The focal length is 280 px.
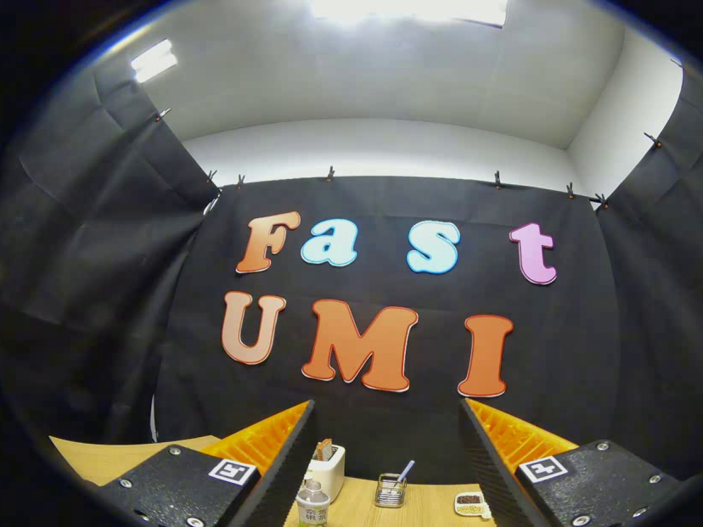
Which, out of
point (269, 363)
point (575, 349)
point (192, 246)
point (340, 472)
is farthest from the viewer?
point (192, 246)

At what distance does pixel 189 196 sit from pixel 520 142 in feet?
9.141

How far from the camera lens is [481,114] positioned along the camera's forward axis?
208.5 centimetres

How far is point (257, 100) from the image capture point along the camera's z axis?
96.27 inches

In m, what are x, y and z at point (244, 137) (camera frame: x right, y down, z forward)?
(-1.311, -1.727, 2.838)

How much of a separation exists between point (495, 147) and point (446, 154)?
524 mm

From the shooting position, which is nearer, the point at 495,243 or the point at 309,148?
the point at 495,243

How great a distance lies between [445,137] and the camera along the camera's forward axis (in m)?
2.225

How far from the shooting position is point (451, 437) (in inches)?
23.54

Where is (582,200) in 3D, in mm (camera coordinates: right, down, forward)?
(1052, -380, 944)

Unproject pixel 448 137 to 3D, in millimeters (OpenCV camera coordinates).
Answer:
(840, -1360, 2223)

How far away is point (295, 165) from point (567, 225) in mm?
2139

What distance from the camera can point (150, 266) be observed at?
1078 mm

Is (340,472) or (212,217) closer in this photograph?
(340,472)

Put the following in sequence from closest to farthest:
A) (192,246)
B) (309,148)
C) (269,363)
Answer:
(269,363)
(192,246)
(309,148)

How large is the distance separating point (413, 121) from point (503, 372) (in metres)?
2.685

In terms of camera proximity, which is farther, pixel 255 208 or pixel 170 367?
pixel 255 208

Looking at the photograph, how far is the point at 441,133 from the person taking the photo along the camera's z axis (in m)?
2.266

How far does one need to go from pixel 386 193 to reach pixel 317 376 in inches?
34.75

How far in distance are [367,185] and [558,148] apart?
2310 mm

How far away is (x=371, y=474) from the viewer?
58.6 cm

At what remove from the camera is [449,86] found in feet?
6.230

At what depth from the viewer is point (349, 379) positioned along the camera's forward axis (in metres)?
0.755
